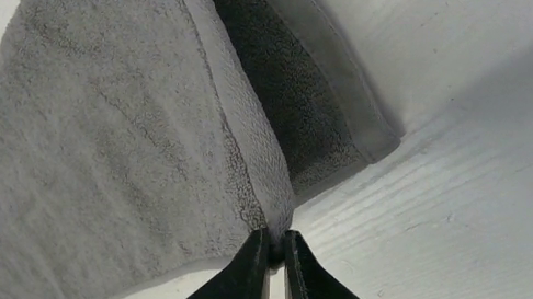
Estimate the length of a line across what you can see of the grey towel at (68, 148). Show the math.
Real size ≈ 20.5 cm
Edge pixels: (17, 10), (122, 292)
Size in the image = √((122 − 17)² + (292 − 10)²) = 301 px
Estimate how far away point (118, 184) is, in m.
0.266
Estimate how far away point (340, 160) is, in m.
0.195
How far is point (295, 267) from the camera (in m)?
0.106
